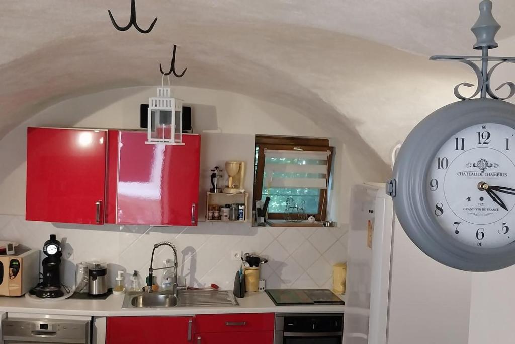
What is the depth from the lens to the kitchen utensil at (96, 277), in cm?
368.2
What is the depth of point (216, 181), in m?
3.92
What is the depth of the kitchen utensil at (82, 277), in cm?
377.5
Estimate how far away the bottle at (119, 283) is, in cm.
379.1
